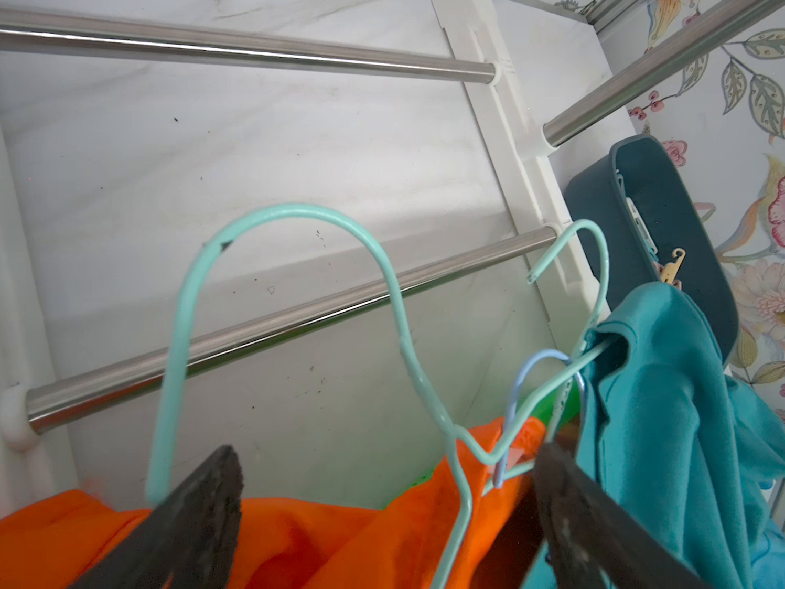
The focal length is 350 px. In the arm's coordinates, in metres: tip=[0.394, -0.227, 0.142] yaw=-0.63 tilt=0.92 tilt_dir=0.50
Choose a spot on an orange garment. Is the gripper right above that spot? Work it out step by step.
Orange garment: at (312, 546)
Going straight down, the gripper lands at: (279, 429)
Error right in the image ≈ -0.015 m (as if seen from straight overhead; perspective puts the point's pixel right of the landing spot)
Error up in the image ≈ -0.021 m
Image right, in the arm's axes = (cos(yaw), sin(yaw)) = (cos(-0.63), sin(-0.63)) = (0.808, -0.589)
Image up, in the arm's axes = (-sin(yaw), cos(yaw)) = (0.589, 0.808)
Move = error right · image right + error up · image up = -0.015 · (0.808, -0.589) + (-0.021) · (0.589, 0.808) = (-0.024, -0.008) m
Target = tip + move = (0.394, -0.227) + (-0.024, -0.008) = (0.370, -0.235) m
Length of the move = √((-0.024)² + (-0.008)²) = 0.025 m
Lined up (within 0.02 m)? 0.025 ≥ 0.02, so no
